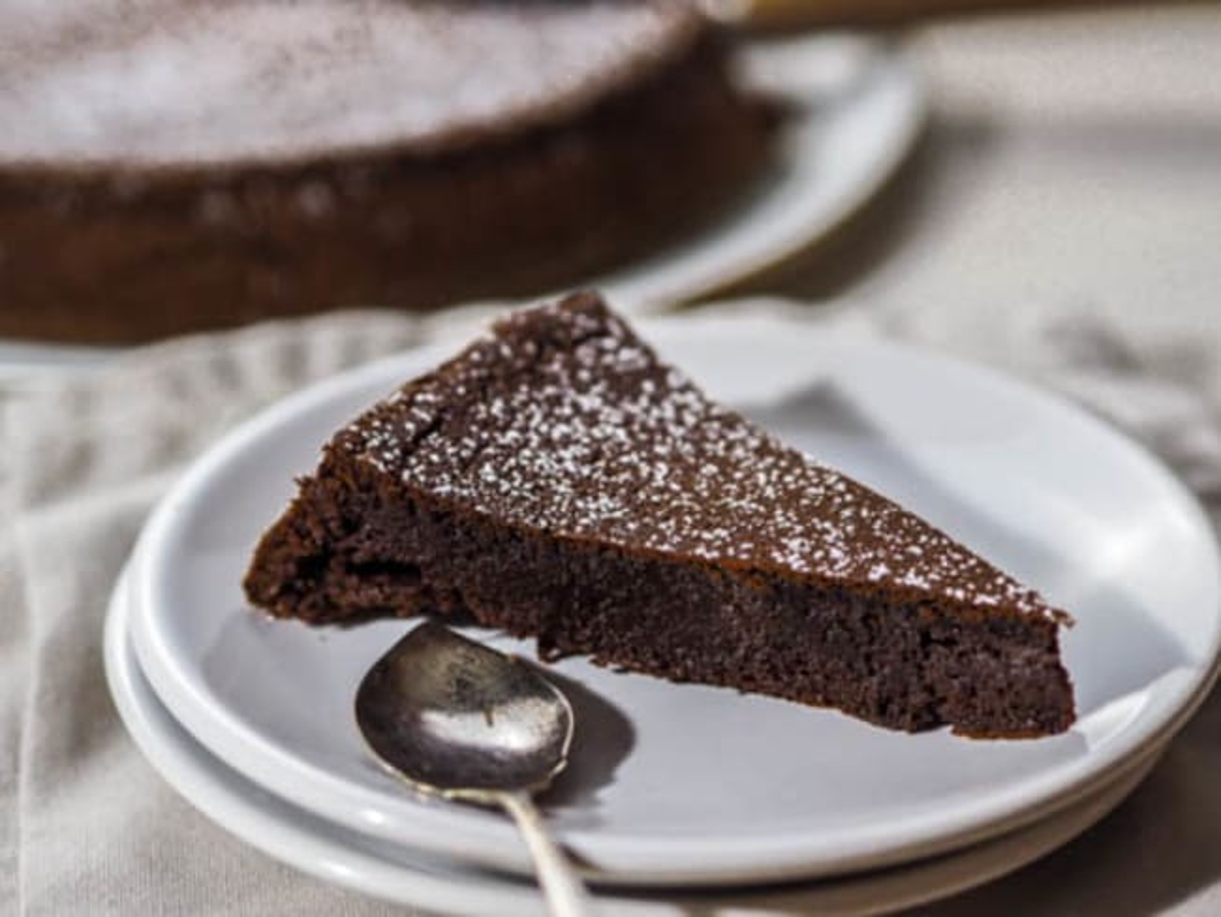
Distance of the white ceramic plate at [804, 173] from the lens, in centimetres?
64.1 cm from the camera.

